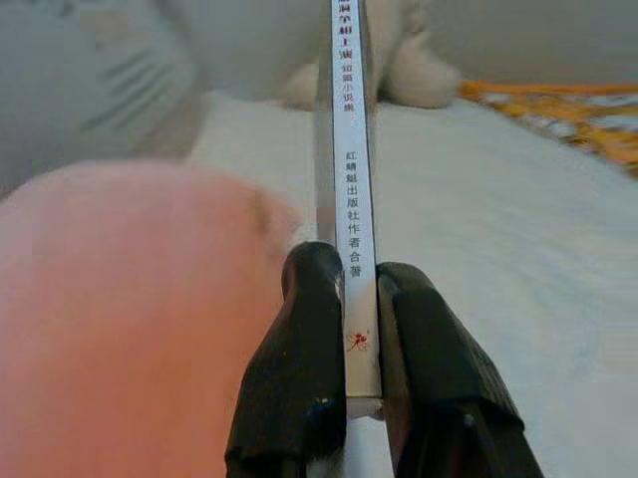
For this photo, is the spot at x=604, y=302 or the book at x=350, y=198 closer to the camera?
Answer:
the book at x=350, y=198
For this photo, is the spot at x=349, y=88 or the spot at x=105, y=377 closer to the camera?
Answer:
the spot at x=349, y=88
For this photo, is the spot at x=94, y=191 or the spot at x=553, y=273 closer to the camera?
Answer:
the spot at x=94, y=191
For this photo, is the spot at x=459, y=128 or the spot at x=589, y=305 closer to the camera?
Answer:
the spot at x=589, y=305
